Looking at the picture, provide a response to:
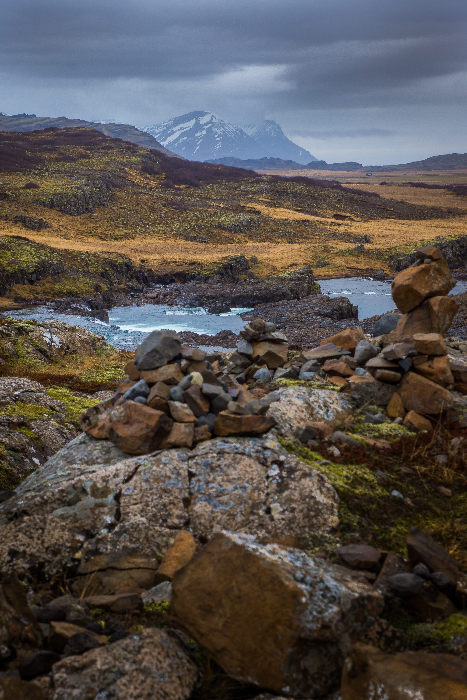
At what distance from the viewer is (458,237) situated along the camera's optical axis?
65688 millimetres

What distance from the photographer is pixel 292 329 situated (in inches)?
1325

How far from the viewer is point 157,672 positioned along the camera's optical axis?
2.96 meters

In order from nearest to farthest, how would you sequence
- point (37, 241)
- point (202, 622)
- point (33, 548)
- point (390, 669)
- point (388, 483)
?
point (390, 669) → point (202, 622) → point (33, 548) → point (388, 483) → point (37, 241)

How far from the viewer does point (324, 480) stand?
16.8 feet

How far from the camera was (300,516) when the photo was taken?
4676mm

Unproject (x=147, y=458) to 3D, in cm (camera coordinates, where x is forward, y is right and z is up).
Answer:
(544, -109, -138)

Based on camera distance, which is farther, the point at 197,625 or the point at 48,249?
the point at 48,249

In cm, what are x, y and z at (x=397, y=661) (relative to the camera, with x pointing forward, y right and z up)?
(266, 101, -193)

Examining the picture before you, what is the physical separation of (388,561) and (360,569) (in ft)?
0.88

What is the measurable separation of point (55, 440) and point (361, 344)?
660 cm

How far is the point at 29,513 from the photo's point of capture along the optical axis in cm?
490

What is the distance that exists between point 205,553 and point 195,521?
1.28 metres

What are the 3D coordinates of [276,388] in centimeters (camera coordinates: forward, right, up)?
(775, 77, -70)

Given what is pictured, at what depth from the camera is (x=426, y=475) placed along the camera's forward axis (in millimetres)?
5516

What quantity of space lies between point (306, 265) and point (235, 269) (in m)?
12.7

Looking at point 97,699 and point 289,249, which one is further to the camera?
point 289,249

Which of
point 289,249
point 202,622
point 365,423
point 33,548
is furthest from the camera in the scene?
point 289,249

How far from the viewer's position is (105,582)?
4352 mm

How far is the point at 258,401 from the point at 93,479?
2.38m

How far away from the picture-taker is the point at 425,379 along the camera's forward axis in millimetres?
6723

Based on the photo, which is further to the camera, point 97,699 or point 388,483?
point 388,483

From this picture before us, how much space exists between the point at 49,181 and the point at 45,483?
3443 inches
